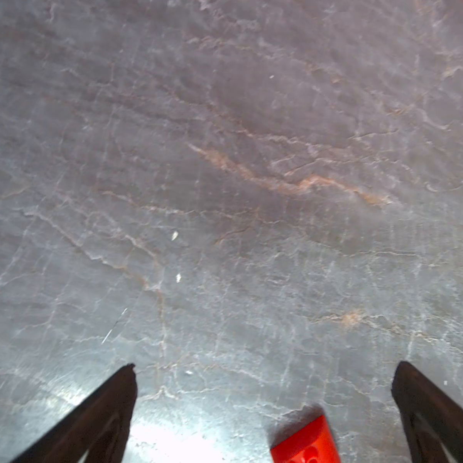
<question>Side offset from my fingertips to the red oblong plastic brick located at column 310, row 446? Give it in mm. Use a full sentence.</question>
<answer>Compared with the fingertips, the red oblong plastic brick located at column 310, row 446 sits off to the side by 33 mm right.</answer>
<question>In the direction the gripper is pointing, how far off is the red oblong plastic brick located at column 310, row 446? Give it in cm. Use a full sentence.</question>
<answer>Along the gripper's pointing direction, the red oblong plastic brick located at column 310, row 446 lies ahead of the fingertips by 3.8 cm.</answer>
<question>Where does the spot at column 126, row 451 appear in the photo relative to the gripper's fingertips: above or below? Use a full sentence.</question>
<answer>In the photo, the spot at column 126, row 451 is below the gripper's fingertips.</answer>
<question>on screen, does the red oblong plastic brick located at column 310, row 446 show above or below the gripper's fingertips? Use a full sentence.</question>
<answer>The red oblong plastic brick located at column 310, row 446 appears below the gripper's fingertips in the camera image.</answer>
